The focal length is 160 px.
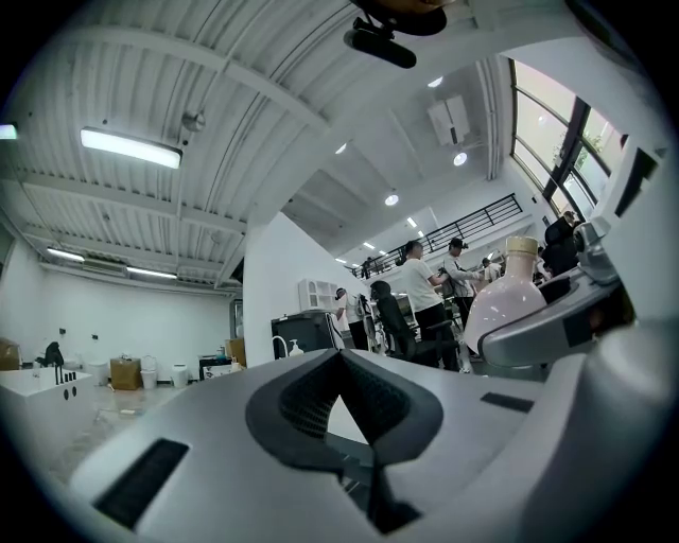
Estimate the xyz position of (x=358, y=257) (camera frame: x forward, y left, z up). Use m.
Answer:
(9.120, -1.106, 0.752)

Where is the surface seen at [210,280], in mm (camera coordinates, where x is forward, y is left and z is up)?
(3754, 3553, -286)

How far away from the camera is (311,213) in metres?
7.02

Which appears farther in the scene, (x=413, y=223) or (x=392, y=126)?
(x=413, y=223)

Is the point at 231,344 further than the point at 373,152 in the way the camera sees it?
No

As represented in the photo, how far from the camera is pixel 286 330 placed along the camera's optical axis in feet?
5.37

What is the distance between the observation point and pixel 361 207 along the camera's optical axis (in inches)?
289.31

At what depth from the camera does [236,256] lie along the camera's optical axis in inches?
107.76

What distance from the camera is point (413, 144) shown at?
4.48 metres

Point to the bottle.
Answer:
(507, 301)

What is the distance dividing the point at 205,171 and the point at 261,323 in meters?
1.90

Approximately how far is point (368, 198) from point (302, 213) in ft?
10.03

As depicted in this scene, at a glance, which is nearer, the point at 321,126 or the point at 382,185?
the point at 321,126

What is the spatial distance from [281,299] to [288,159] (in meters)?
2.29

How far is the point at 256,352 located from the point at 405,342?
154.1cm

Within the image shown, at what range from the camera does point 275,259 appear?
121.19 inches

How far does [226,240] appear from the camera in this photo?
2.61 metres

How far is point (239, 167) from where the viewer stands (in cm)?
146.8
